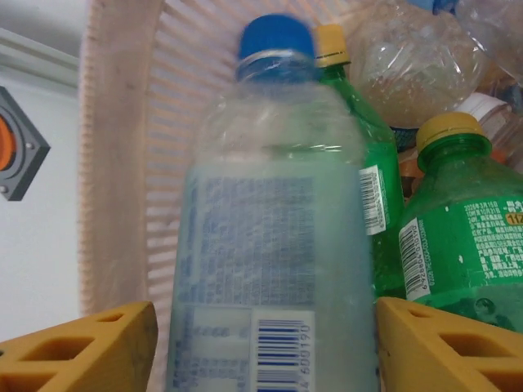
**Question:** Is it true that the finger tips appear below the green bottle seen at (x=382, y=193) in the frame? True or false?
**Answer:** True.

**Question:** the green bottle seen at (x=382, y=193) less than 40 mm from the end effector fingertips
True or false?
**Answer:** False.

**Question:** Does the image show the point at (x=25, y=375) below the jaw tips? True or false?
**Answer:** True.

